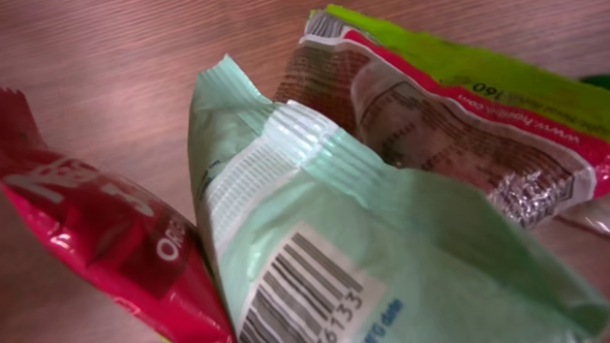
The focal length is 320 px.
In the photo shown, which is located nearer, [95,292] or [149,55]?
[149,55]

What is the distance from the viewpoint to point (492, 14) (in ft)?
0.658

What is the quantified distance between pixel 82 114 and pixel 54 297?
145mm

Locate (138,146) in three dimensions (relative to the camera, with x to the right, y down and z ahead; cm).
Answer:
(-11.2, -1.7, 21.1)

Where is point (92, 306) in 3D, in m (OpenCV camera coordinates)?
(-0.164, 0.104, 0.241)

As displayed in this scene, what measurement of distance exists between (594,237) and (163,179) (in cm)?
33.5

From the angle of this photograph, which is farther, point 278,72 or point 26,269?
point 26,269

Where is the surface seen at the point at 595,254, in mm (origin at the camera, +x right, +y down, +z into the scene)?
(237, 68, 252)

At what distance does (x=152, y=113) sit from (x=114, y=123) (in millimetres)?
26

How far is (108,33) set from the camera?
0.193 meters

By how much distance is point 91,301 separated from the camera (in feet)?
0.787

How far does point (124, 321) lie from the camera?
246mm

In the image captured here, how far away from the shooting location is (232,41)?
0.648 ft

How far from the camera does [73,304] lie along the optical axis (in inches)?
9.44

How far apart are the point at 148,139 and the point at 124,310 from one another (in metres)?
0.139

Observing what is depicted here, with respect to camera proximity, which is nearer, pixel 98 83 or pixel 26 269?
pixel 98 83

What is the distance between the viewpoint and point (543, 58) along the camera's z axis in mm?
209

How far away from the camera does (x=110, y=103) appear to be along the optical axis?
203 mm

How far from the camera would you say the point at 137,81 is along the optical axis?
0.201 meters

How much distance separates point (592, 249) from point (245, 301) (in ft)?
1.012

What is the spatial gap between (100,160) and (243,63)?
0.117m
